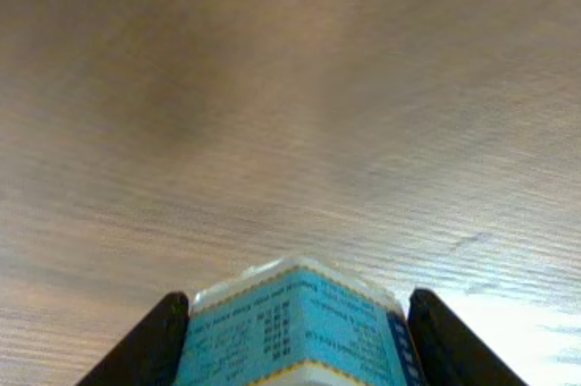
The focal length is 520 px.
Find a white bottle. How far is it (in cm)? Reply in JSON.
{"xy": [298, 351], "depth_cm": 6.8}
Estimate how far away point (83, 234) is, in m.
0.135
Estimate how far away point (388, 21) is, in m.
0.137
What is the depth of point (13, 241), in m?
0.132
